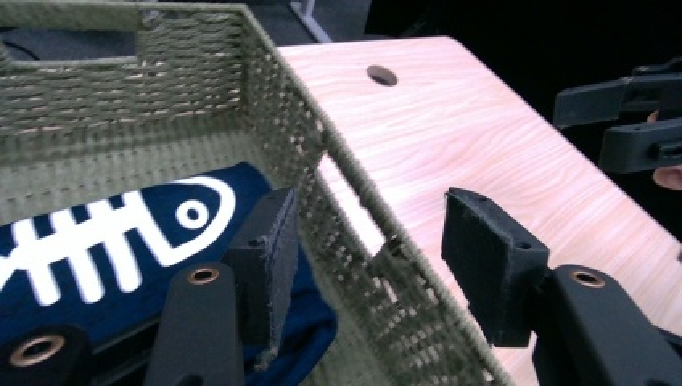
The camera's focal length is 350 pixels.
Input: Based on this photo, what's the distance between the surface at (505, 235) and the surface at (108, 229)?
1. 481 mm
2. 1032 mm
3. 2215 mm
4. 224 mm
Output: 4.
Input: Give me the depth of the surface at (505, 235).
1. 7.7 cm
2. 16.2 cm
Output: 1.
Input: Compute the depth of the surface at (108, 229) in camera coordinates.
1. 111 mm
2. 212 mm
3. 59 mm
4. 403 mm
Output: 2.
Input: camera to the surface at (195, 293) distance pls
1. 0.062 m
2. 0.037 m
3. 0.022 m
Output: 1.
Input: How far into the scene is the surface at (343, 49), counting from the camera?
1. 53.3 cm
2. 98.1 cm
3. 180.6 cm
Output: 1.
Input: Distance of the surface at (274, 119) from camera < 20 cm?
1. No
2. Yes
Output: 1.
